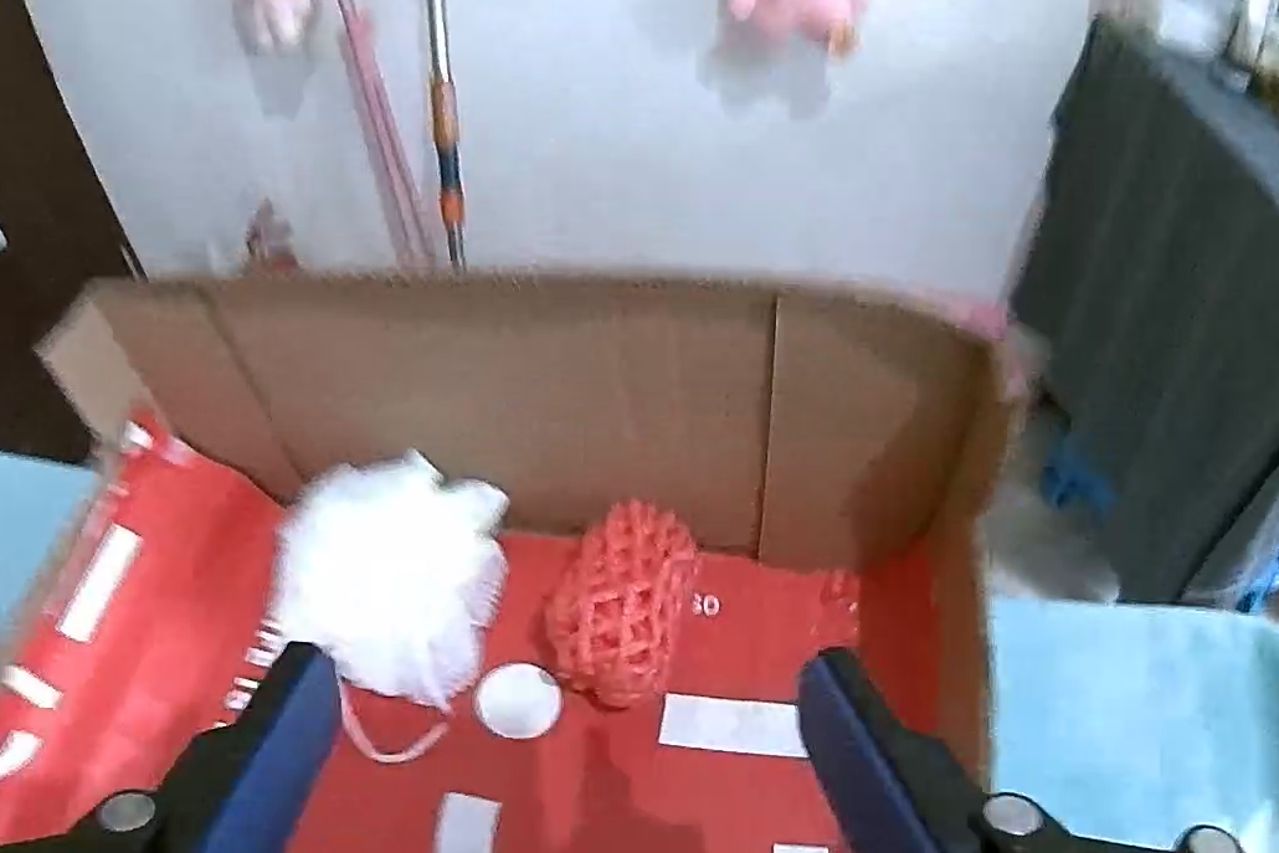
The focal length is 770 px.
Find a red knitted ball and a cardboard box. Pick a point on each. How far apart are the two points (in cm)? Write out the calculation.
Red knitted ball: pixel (615, 615), depth: about 24.6 cm
Cardboard box: pixel (815, 430), depth: about 24.6 cm
Gap across the image: about 9.0 cm
Depth gap = 24.6 - 24.6 = 0.0 cm
Straight-line distance = sqrt(gap across the image^2 + depth gap^2) = sqrt(9.0^2 + 0.0^2) = 9.0 cm
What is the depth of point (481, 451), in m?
0.30
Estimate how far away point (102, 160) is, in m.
1.35
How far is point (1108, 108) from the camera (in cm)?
71.1
